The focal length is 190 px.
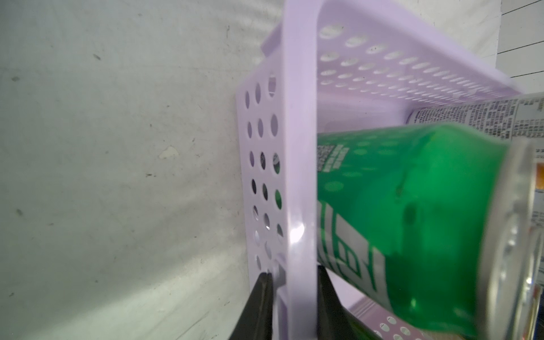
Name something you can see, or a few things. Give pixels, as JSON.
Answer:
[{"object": "green can", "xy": [412, 205]}]

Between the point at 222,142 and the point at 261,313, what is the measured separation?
0.085 metres

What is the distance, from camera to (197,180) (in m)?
0.112

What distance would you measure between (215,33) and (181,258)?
0.400 ft

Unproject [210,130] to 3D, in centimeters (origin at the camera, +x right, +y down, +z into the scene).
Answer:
(-4.0, -2.2, 11.2)

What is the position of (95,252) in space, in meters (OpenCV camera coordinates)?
(-0.086, 0.036, 0.090)

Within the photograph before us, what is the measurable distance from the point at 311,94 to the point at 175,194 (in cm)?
8.9

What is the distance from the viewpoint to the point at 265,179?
0.301ft

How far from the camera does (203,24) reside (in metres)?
0.102

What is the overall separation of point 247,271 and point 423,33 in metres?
0.159

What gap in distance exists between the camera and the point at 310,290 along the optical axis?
2.62 inches

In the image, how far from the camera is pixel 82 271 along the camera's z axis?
0.088 metres

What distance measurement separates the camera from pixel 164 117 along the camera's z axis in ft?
0.324

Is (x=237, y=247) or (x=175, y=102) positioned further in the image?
(x=237, y=247)

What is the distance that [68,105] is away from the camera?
80 millimetres

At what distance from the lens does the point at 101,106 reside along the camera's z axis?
86mm

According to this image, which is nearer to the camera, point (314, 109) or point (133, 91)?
point (314, 109)

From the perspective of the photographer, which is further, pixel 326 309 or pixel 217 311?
pixel 217 311
